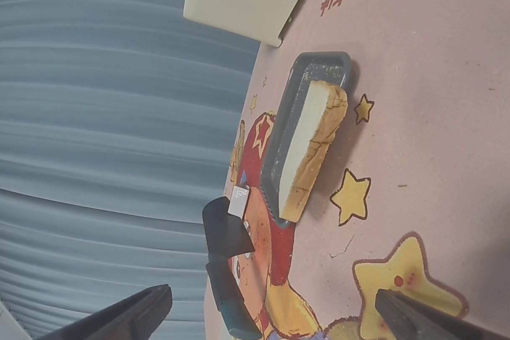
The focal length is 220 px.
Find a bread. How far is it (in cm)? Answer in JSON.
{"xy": [324, 111], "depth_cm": 11.9}
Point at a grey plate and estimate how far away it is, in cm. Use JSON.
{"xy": [313, 67], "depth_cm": 19.7}
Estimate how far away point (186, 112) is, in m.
0.919
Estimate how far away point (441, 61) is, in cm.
8.2
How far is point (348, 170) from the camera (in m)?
0.140
